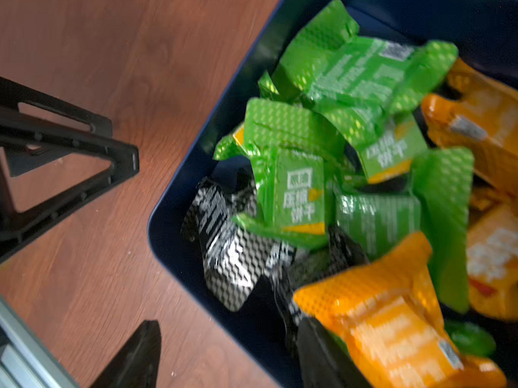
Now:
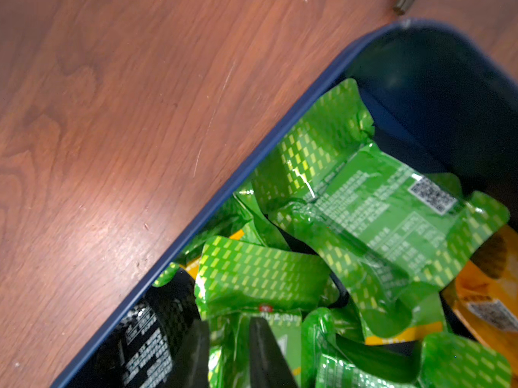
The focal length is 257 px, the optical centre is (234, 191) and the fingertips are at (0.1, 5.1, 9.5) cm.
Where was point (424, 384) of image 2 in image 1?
[414, 194]
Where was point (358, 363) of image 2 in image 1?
[364, 194]
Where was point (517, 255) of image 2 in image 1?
[488, 90]
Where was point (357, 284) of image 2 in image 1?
[349, 127]
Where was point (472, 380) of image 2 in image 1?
[447, 176]
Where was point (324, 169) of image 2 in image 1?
[321, 63]
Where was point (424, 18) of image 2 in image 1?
out of view
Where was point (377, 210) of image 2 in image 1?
[357, 73]
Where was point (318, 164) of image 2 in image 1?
[318, 62]
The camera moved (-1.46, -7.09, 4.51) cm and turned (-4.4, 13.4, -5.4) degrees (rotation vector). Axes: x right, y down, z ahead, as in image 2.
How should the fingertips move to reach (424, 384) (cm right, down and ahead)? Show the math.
Same point in image 1: (414, 194)
Lens distortion: small
Corrected for the turn = (414, 194) rotated by (4.4, -13.4, 5.4) degrees = (336, 187)
Parallax in y = 187 - 384 = -197 px
Pixels from centre = 187 - 191 = -4 px
Depth = (focal length · move down - pixels from centre · move ahead) / parallax = (257 · (-7.09) - (-4) · 4.51) / (-197) = (-1822.13 - (-18.04)) / (-197) = -1804.09 / (-197) = 9.2 cm
Right of the camera ≈ 6.8 cm
Down from the camera ≈ 6.4 cm
Offset = (right, down, depth) - fingertips = (6.8, 6.4, 9.2) - (0.1, 5.1, 9.5) = (6.7, 1.3, -0.3) cm
Between the fingers? no
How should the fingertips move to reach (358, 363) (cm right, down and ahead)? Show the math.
Same point in image 1: (364, 194)
Lens distortion: small
Corrected for the turn = (364, 194) rotated by (4.4, -13.4, 5.4) degrees = (296, 183)
Parallax in y = 183 - 363 = -180 px
Pixels from centre = 183 - 191 = -8 px
Depth = (focal length · move down - pixels from centre · move ahead) / parallax = (257 · (-7.09) - (-8) · 4.51) / (-180) = (-1822.13 - (-36.08)) / (-180) = -1786.05 / (-180) = 9.9 cm
Right of the camera ≈ 4.8 cm
Down from the camera ≈ 6.2 cm
Offset = (right, down, depth) - fingertips = (4.8, 6.2, 9.9) - (0.1, 5.1, 9.5) = (4.7, 1.1, 0.4) cm
Between the fingers? maybe
